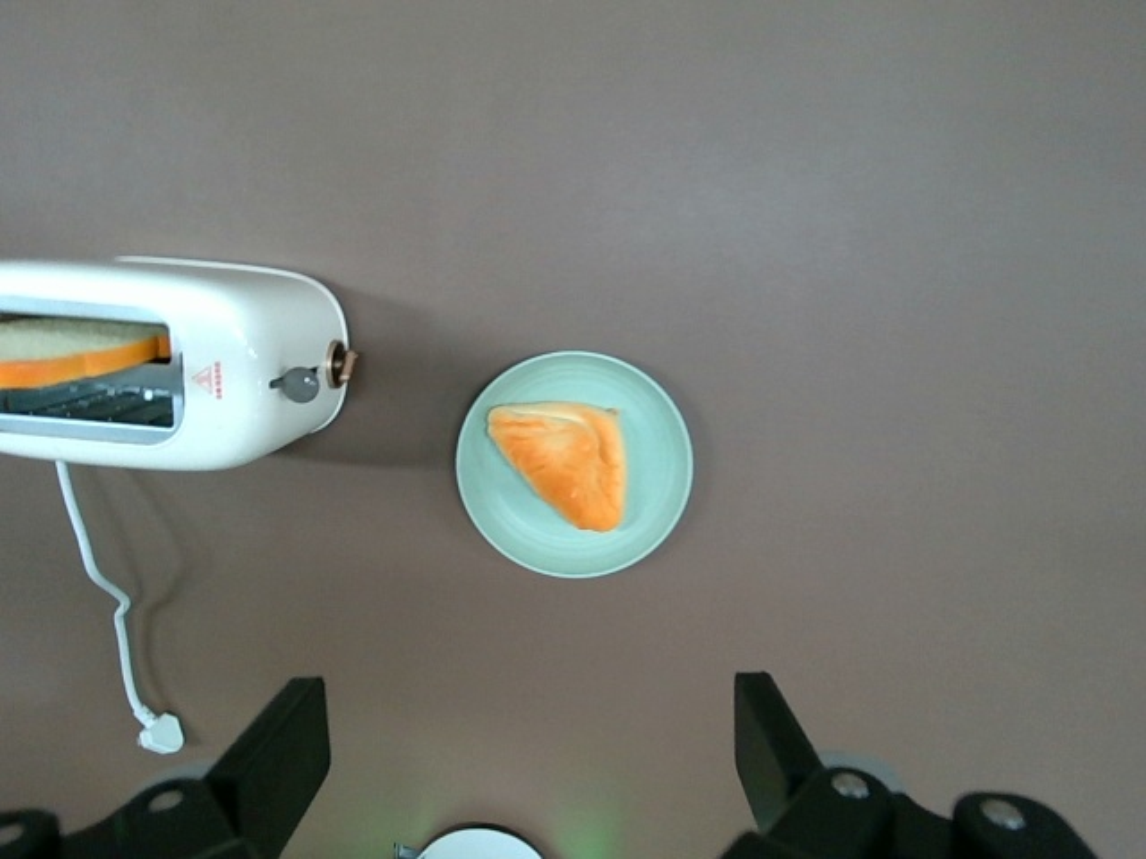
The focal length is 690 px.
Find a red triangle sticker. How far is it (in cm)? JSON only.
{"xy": [206, 378], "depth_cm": 43.1}
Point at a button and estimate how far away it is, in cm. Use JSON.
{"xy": [296, 383], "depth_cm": 44.9}
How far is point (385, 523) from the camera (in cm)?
62.2
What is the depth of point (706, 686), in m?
0.65
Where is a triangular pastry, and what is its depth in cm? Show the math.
Location: (563, 464)
Endpoints: (513, 467), (625, 467)
Size in the image = 625 - 513 = 112 px
Physical size ≈ 9.3 cm
Depth = focal length × physical size / size in the image = 690 × 9.3 / 112 = 57.3 cm
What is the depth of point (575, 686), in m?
0.65
